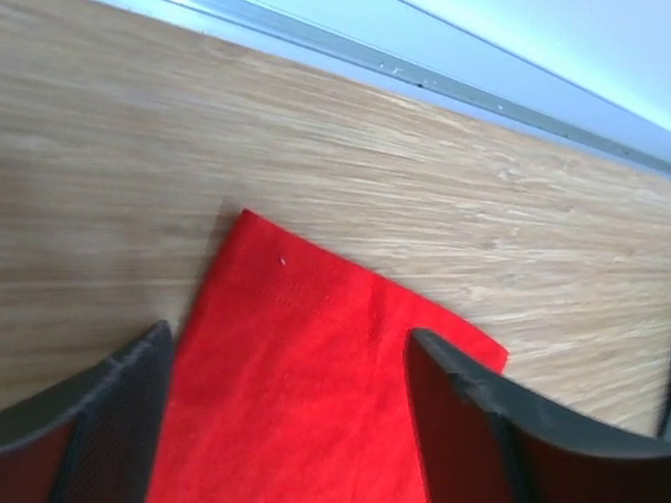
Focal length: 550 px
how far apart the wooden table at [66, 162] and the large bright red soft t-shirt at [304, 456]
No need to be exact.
121 mm
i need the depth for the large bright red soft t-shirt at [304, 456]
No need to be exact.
Estimated at 186 mm.
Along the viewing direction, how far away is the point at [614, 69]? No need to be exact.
That's 291 mm.
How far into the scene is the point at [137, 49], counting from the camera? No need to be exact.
Somewhere near 134 mm.
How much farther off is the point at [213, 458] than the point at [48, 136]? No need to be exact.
About 38 mm further away.
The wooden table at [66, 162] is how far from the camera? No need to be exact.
126 mm, roughly.
